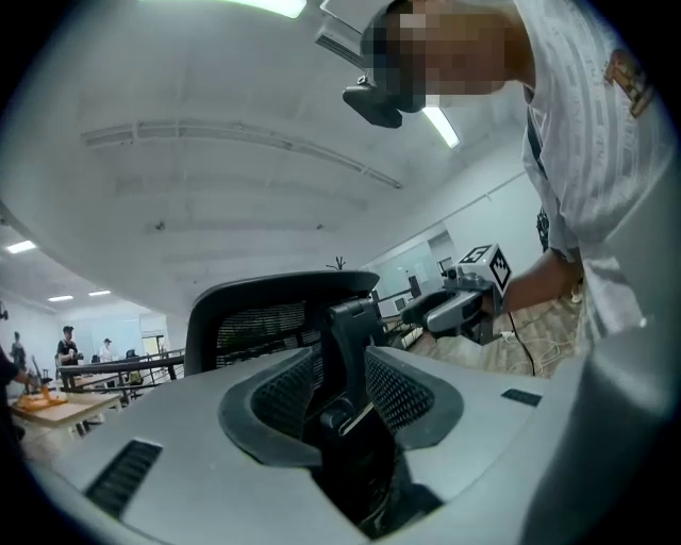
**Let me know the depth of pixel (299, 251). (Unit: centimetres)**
about 656 cm

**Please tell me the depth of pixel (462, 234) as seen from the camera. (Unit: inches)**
about 135 in

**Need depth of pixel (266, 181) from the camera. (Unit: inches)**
about 121 in

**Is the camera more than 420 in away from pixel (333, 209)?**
nope

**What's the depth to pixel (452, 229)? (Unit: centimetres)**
about 357 cm

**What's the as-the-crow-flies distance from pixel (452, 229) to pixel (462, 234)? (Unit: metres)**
about 0.28 m

